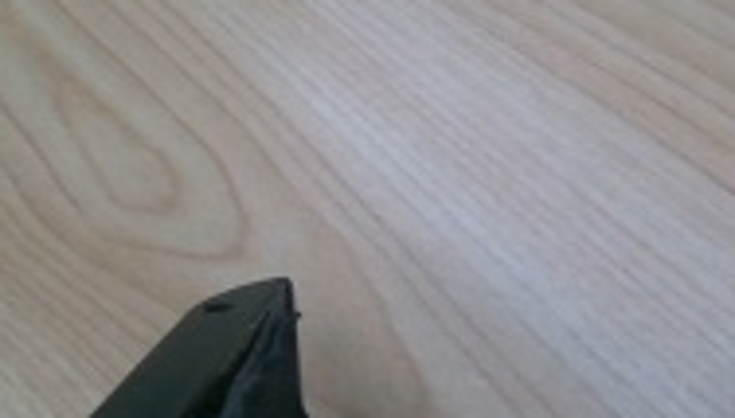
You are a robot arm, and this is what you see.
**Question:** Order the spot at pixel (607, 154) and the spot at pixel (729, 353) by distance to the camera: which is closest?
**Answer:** the spot at pixel (729, 353)

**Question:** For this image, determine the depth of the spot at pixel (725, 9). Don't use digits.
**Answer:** fourteen centimetres

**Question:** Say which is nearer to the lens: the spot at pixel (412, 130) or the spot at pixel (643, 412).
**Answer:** the spot at pixel (643, 412)

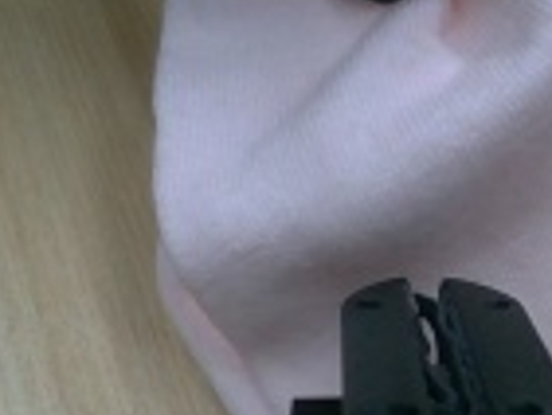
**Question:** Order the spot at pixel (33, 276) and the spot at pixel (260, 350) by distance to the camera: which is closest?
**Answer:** the spot at pixel (260, 350)

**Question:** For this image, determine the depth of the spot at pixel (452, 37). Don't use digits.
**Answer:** eleven centimetres

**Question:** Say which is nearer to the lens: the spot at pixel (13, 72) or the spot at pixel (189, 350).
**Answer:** the spot at pixel (189, 350)

